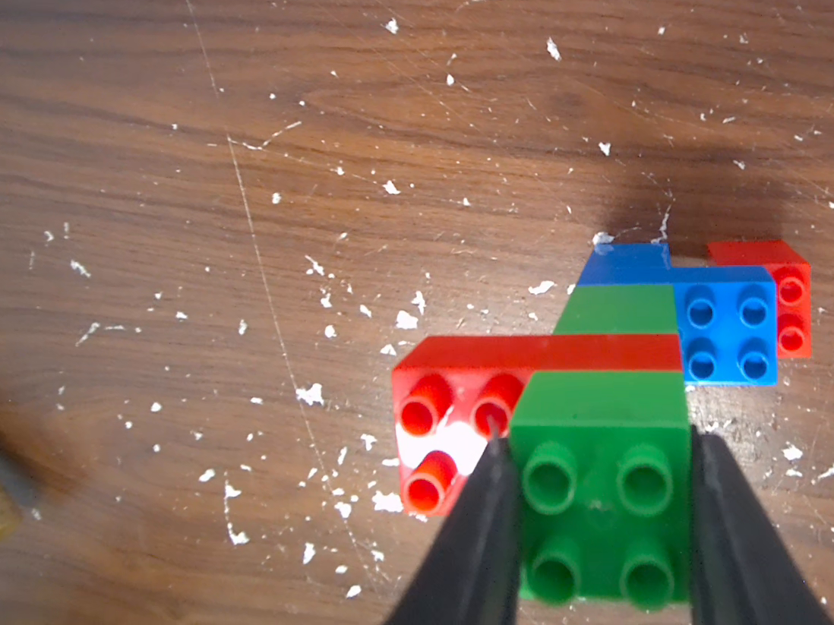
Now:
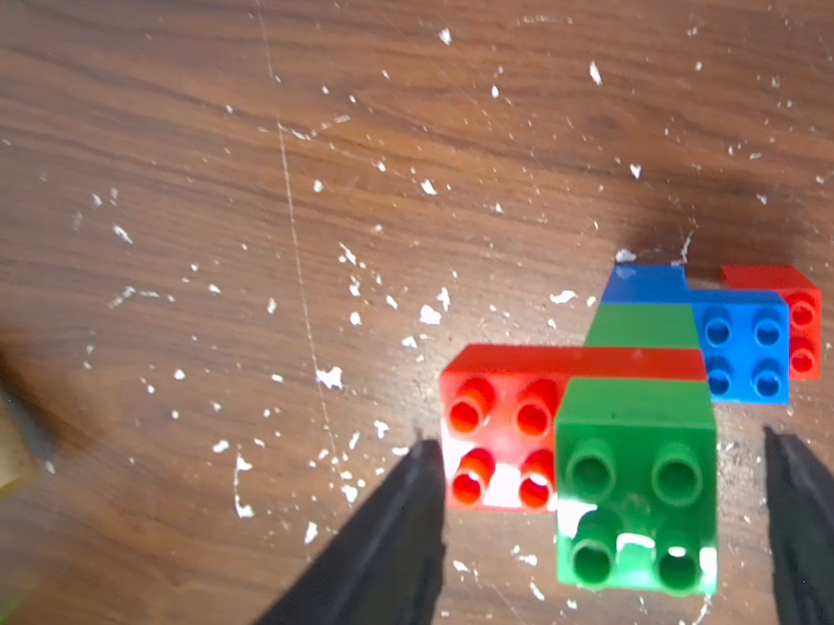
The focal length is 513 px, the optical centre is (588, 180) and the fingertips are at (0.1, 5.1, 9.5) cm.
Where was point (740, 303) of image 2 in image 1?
[724, 281]
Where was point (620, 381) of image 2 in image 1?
[587, 374]
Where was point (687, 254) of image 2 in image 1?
[667, 230]
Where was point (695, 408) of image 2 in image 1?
[663, 404]
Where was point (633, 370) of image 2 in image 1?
[601, 361]
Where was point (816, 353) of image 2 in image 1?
[805, 329]
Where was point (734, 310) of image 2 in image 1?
[718, 288]
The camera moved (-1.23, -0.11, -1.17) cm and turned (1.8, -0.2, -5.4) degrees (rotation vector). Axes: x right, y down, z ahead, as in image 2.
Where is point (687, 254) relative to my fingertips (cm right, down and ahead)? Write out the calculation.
In image 1: (667, 230)
Lens distortion: small
Without the rotation = (667, 230) rotated by (-1.8, 0.2, 5.4) degrees = (663, 254)
Parallax in x = 663 − 687 = -24 px
Pixels from centre = 663 − 588 = 75 px
Depth = (focal length × move right − pixels from centre × move ahead) / parallax = (513 × (-1.23) − 75 × (-1.17)) / (-24) = (-630.99 − (-87.75)) / (-24) = -543.24 / (-24) = 22.6 cm
Right of the camera ≈ 4.4 cm
Down from the camera ≈ 3.0 cm
From the fingertips = (right, down, depth) − fingertips = (4.4, 3.0, 22.6) − (0.1, 5.1, 9.5) = (4.3, -2.1, 13.1) cm
Would closing now pinch that exact spot? no
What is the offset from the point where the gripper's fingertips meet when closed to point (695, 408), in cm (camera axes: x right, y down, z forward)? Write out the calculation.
In image 1: (663, 404)
Lens distortion: small
Without the rotation = (663, 404) rotated by (-1.8, 0.2, 5.4) degrees = (643, 430)
Parallax in x = 643 − 695 = -52 px
Pixels from centre = 643 − 588 = 55 px
Depth = (focal length × move right − pixels from centre × move ahead) / parallax = (513 × (-1.23) − 55 × (-1.17)) / (-52) = (-630.99 − (-64.35)) / (-52) = -566.64 / (-52) = 10.9 cm
Right of the camera ≈ 2.3 cm
Down from the camera ≈ 4.5 cm
From the fingertips = (right, down, depth) − fingertips = (2.3, 4.5, 10.9) − (0.1, 5.1, 9.5) = (2.2, -0.6, 1.4) cm
Would closing now pinch that exact spot? no
